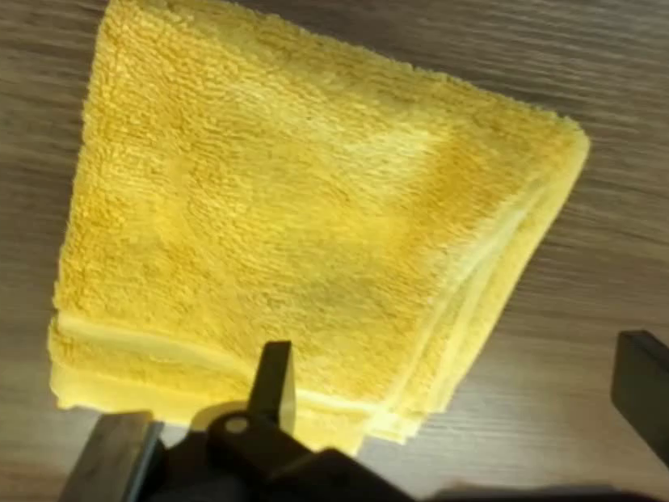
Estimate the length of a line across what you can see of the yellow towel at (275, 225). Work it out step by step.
Actual size ≈ 16.1 cm
Endpoints: (74, 193), (524, 265)
Size in the image = sqrt((524 - 74)^2 + (265 - 193)^2) = 456 px
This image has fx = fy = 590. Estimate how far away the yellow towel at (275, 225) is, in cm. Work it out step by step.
Depth = focal length * actual size / size in the image = 590 * 16.1 / 456 = 20.8 cm
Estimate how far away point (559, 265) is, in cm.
26.0
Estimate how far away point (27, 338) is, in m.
0.27
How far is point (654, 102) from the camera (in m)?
0.23
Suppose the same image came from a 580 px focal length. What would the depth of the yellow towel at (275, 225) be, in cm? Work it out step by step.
Depth = focal length * actual size / size in the image = 580 * 16.1 / 456 = 20.5 cm
